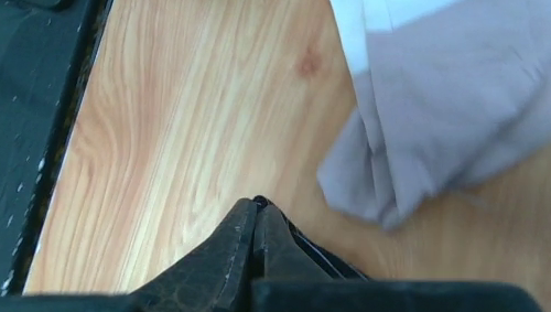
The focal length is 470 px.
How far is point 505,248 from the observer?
234mm

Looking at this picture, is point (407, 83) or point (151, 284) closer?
point (151, 284)

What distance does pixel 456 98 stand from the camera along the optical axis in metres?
0.222

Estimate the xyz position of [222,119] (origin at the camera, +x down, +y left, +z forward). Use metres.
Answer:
(-0.019, 0.028, 0.252)

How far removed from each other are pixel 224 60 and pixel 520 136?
0.153m

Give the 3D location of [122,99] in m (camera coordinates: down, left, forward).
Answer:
(-0.031, 0.084, 0.259)

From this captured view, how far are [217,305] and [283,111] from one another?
0.184 metres

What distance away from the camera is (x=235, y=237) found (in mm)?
113

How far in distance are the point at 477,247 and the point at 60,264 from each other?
223 mm

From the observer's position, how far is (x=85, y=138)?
0.261 meters

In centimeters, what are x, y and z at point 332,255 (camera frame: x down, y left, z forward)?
(5.1, -2.9, 24.1)

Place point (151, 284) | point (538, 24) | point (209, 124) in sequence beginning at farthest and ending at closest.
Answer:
point (209, 124) → point (538, 24) → point (151, 284)

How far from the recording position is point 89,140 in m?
0.261

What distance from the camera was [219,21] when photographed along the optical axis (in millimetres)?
254

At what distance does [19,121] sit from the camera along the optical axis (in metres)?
0.265

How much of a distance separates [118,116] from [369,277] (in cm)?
15.9

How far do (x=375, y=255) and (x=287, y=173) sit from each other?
6.1 cm

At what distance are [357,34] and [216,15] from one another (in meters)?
0.076

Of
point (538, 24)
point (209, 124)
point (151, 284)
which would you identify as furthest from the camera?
point (209, 124)

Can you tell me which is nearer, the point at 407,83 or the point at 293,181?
the point at 407,83

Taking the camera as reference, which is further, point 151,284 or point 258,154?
point 258,154

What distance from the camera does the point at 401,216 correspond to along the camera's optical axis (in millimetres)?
215

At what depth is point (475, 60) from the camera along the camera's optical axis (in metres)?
0.221
